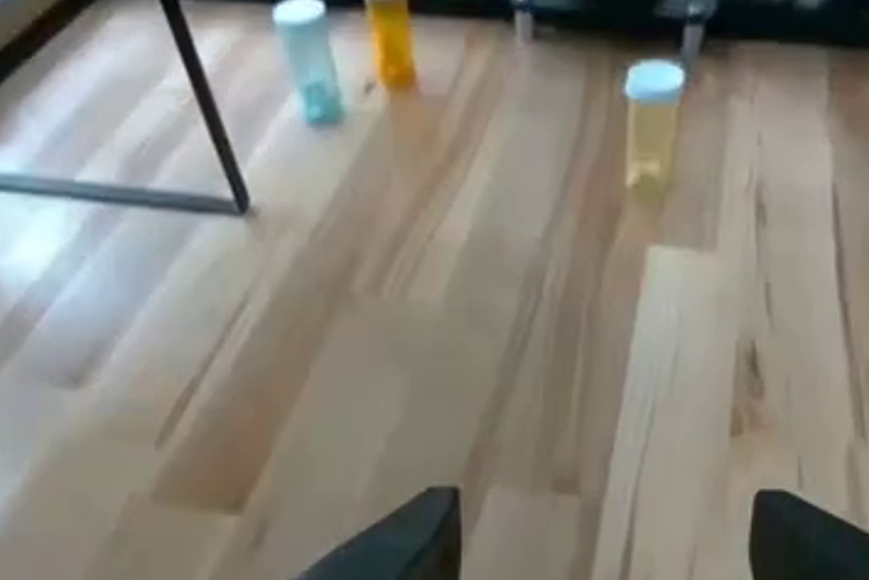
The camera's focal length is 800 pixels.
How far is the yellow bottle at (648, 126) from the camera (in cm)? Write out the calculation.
Physical span ≈ 6.1 cm
Opposite edges: (641, 186), (657, 60)
Span in the image = √((657 - 641)² + (186 - 60)²) = 127 px
Depth = focal length × physical span / span in the image = 800 × 6.1 / 127 = 38.4 cm
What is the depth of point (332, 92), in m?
0.45
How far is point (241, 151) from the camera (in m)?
0.43
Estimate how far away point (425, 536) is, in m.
0.09
